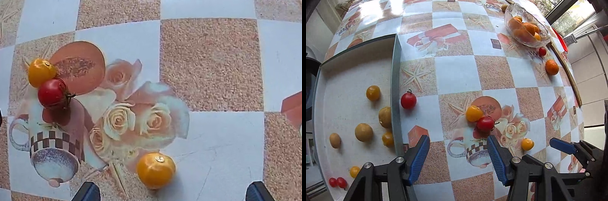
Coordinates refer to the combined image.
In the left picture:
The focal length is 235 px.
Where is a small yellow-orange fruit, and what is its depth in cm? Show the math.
Position in the image: (156, 169)
Opposite edges: (140, 181), (170, 157)
Size in the image = √((170 - 140)² + (181 - 157)²) = 38 px
Real size ≈ 2.2 cm
Distance from the camera = focal length · real size / size in the image = 235 · 2.2 / 38 = 13.6 cm
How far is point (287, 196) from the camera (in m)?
0.14
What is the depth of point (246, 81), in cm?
14.1
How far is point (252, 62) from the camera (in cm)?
14.1
